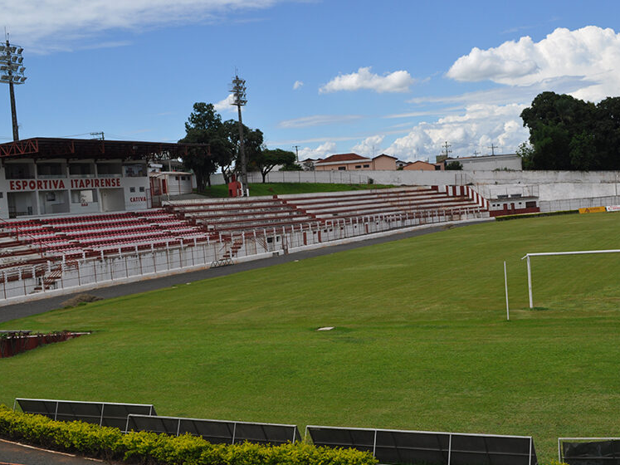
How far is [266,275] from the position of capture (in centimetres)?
3403

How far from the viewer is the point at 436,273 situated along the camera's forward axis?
2850 cm

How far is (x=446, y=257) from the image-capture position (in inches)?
1379

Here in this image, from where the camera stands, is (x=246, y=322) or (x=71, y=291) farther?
(x=71, y=291)

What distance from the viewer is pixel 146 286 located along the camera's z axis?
33854 millimetres

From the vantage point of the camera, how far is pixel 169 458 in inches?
364

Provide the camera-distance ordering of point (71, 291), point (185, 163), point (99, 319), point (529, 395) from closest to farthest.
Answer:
point (529, 395) → point (99, 319) → point (71, 291) → point (185, 163)

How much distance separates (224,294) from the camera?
27.6 meters

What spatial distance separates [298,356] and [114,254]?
81.4ft

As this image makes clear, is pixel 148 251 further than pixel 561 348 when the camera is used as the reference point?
Yes

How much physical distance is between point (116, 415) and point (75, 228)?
120 ft

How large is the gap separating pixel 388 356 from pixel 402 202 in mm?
62656

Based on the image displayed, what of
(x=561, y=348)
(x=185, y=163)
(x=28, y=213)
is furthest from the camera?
(x=185, y=163)

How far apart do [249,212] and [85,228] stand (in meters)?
16.7

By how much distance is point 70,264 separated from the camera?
3322 cm

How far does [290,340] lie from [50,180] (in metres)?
37.6

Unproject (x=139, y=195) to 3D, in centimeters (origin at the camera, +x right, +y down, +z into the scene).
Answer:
(-1414, -308, 5462)

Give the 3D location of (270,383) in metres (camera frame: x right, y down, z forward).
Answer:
(-0.77, 2.99, 12.86)

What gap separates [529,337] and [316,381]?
540 centimetres

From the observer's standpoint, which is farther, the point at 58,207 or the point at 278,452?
the point at 58,207

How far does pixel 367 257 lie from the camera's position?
3952 cm

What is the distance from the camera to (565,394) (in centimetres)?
1046

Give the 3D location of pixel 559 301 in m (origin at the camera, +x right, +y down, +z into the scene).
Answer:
(7.51, 2.08, 18.97)
